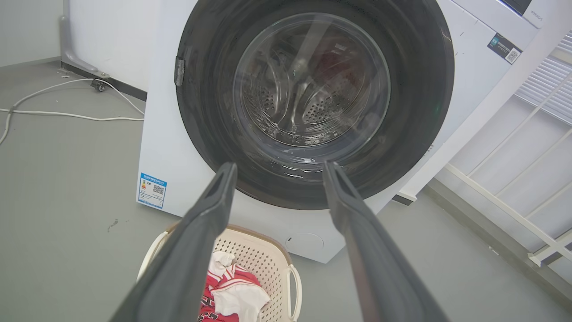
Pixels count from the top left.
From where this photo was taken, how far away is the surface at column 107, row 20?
898 millimeters
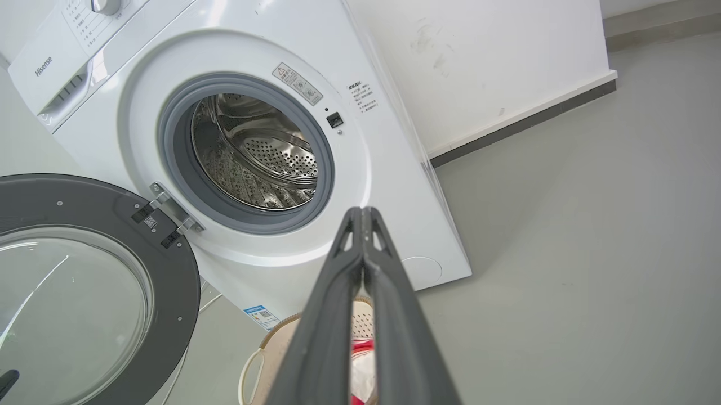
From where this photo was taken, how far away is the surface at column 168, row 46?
422 millimeters
